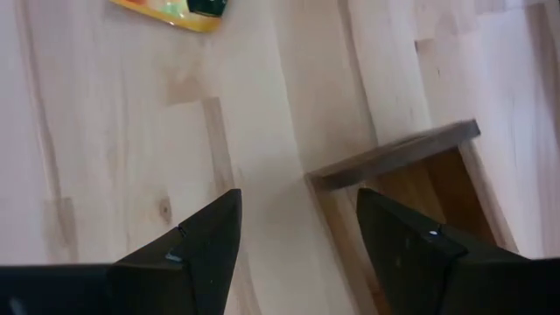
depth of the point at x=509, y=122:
7 in
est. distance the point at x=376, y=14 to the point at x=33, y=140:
10 in
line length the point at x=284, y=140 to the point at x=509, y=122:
6 in
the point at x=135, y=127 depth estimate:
7 in
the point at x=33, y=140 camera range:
7 in
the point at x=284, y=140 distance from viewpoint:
7 in
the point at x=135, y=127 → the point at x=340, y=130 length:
5 in
